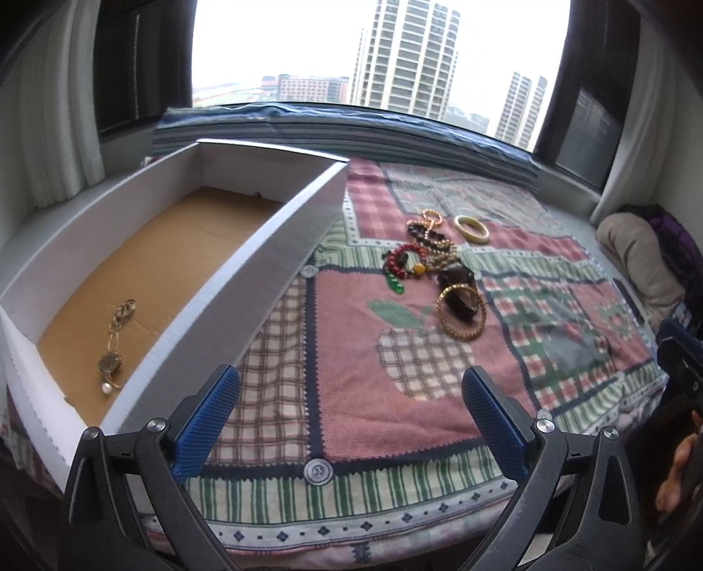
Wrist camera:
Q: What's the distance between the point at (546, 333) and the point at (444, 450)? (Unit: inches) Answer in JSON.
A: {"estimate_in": 9.4}
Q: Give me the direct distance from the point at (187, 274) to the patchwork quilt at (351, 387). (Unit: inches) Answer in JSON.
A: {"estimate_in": 9.4}
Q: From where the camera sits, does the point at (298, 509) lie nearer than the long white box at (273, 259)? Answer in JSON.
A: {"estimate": true}
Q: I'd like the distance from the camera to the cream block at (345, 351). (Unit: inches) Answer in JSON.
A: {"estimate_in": null}
